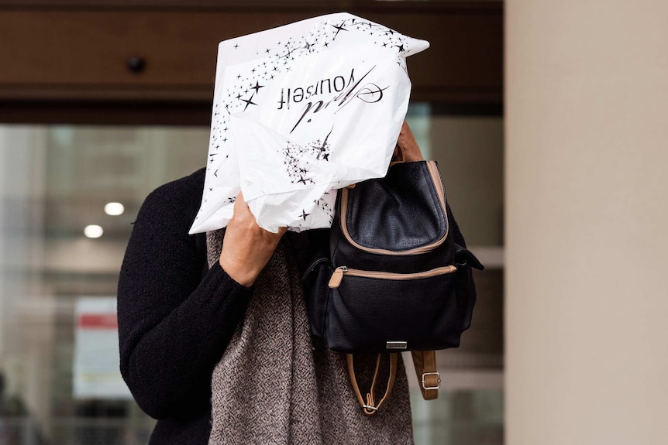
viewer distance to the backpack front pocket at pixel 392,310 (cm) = 147
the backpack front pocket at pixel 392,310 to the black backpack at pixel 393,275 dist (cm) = 5
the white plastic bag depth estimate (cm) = 153
